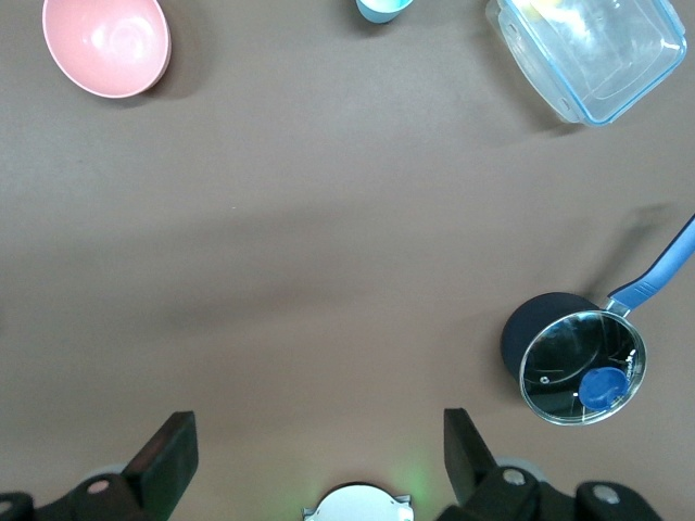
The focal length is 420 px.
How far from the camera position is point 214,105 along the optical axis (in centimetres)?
53.7

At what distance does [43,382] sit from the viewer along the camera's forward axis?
0.64 m

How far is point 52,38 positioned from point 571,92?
591 millimetres

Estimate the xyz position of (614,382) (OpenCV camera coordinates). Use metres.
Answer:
(0.326, 0.149, 0.514)

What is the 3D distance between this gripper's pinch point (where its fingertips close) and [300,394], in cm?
51.6

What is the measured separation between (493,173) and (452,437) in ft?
1.61

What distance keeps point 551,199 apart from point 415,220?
0.19 m

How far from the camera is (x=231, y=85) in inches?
20.89

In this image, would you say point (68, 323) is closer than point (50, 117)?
No

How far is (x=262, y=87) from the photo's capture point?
20.94 inches

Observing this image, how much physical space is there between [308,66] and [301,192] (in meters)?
0.16

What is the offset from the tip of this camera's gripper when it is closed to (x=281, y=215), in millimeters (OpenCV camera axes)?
(-83, -124, 413)

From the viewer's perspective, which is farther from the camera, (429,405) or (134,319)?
(429,405)

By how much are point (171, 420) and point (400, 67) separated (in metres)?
0.50

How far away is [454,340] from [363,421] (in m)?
0.20

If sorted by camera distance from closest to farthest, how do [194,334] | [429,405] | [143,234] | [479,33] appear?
[479,33] < [143,234] < [194,334] < [429,405]

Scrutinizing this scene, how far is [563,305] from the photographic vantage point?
568mm

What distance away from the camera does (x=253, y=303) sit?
0.61 meters

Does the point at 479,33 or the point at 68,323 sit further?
the point at 68,323

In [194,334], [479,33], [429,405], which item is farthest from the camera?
[429,405]

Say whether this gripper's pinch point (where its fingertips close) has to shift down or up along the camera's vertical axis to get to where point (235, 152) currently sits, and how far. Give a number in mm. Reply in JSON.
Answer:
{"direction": "up", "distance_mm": 205}

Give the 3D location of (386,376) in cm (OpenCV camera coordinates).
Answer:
(5.5, 17.6, 64.8)

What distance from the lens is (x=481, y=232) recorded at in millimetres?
588

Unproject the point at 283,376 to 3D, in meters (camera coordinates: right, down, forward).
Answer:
(-0.102, 0.175, 0.644)

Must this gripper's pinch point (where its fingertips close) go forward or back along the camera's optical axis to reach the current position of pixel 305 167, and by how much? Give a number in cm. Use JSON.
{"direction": "forward", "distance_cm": 39.6}

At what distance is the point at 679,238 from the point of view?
0.50 metres

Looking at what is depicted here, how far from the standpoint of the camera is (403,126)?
54.8 centimetres
